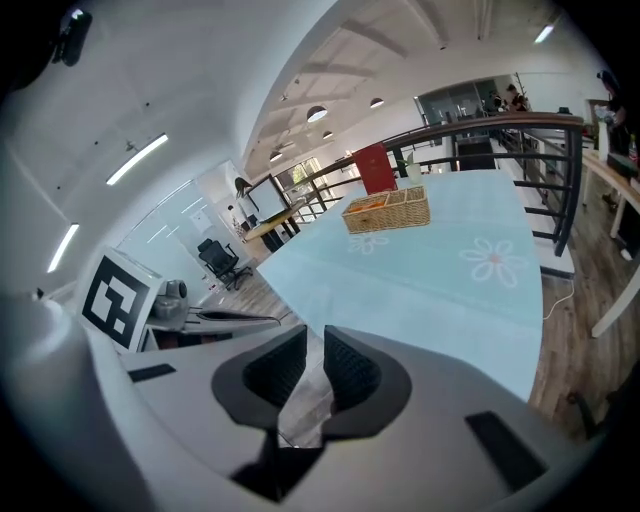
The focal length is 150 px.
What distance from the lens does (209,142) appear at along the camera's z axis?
2.463 metres

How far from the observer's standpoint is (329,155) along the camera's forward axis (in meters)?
6.212

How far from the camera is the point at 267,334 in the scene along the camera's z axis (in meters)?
0.082

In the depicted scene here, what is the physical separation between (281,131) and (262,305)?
18.396 feet

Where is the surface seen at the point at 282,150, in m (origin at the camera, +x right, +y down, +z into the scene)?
(-1.375, -3.878, 4.991)

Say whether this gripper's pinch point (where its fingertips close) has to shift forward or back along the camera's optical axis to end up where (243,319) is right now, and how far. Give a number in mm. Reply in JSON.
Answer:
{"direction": "forward", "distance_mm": 40}

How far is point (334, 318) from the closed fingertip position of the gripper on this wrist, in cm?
25.2

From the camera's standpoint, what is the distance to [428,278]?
0.943 feet

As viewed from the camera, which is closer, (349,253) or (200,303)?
(349,253)

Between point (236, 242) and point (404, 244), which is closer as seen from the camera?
point (404, 244)

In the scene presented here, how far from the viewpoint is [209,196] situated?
292.4 centimetres

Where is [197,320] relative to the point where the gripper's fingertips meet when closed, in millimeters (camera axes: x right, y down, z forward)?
(-108, 11, 7)

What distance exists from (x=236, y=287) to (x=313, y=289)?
113.39 inches

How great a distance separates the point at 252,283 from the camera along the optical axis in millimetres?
2571

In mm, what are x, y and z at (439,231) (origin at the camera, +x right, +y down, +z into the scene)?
(350, -63, 370)

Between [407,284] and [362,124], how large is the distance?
22.664 feet

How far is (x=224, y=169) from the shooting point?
9.918 feet

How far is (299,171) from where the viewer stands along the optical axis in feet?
18.930

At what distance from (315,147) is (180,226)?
5.694 meters

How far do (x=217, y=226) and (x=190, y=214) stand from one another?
0.677m

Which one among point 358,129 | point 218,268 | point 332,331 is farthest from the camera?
point 358,129

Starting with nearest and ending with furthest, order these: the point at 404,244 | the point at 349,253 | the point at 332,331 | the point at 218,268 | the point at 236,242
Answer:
the point at 332,331 → the point at 404,244 → the point at 349,253 → the point at 218,268 → the point at 236,242

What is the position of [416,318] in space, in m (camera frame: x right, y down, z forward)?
(0.182, 0.122, 0.241)

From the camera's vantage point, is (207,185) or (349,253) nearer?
(349,253)

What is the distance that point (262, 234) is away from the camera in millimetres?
1662

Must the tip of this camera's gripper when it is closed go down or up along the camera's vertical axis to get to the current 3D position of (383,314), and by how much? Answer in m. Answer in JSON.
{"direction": "down", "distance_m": 0.072}

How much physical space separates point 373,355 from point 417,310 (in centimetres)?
25.2
